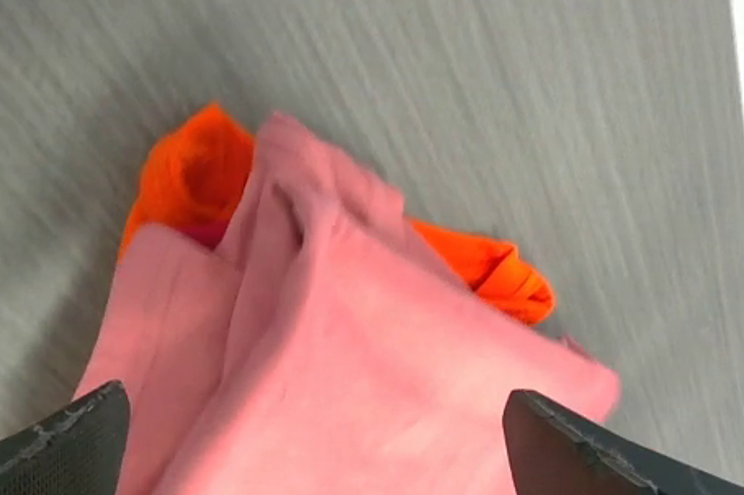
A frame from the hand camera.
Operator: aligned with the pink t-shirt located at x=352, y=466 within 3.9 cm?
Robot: no
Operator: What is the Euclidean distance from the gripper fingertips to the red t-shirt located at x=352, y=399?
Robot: roughly 8.1 cm
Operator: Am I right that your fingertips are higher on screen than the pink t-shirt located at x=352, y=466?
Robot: yes
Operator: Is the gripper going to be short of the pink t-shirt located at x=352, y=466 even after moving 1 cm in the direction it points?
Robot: yes
